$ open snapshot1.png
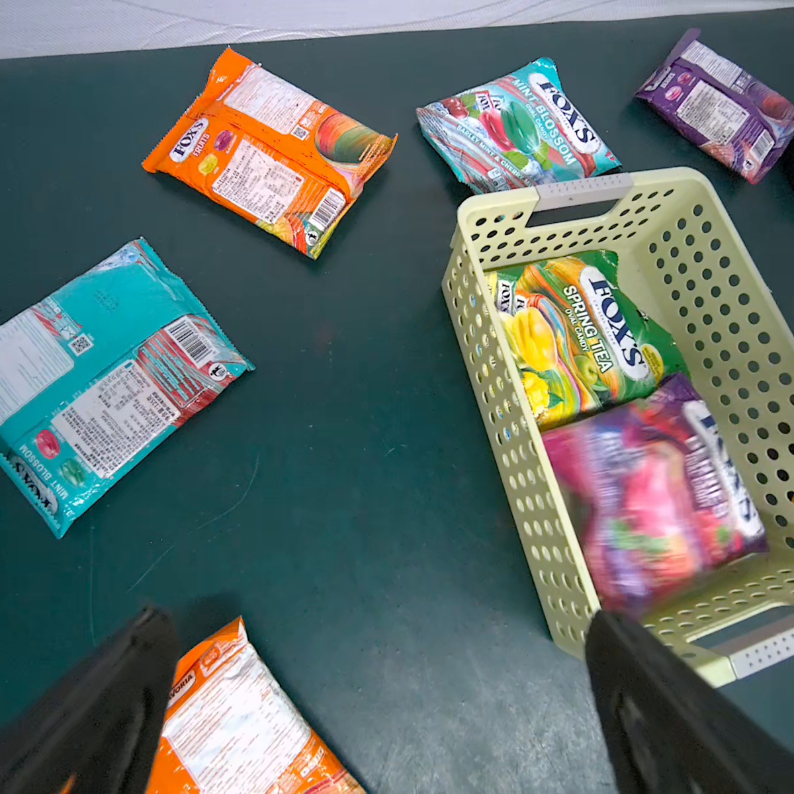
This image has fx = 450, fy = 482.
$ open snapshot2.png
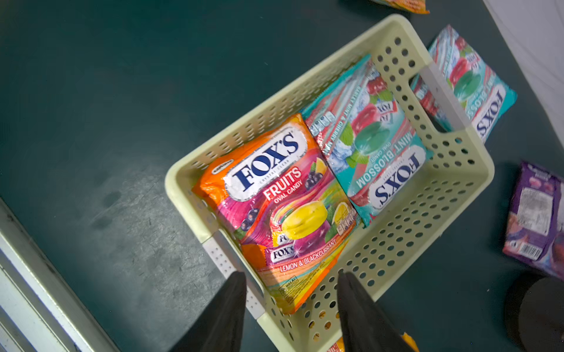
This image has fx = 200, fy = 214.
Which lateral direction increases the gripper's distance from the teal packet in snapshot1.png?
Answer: right
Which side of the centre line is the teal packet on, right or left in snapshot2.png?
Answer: right
